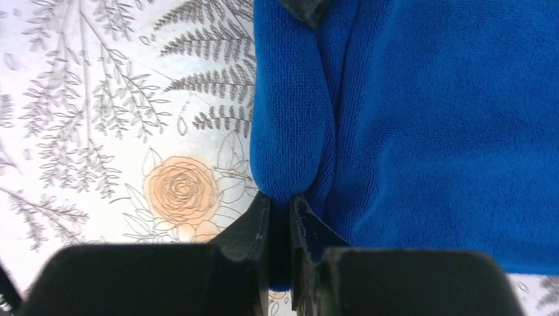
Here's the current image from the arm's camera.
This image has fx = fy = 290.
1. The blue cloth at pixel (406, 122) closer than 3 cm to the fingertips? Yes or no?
No.
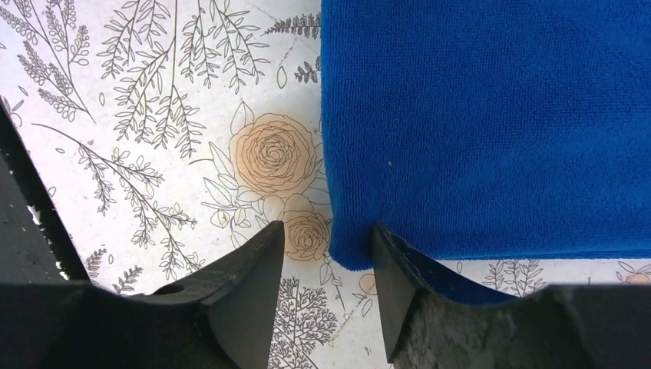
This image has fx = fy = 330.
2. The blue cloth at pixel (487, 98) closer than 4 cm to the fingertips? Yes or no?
No.
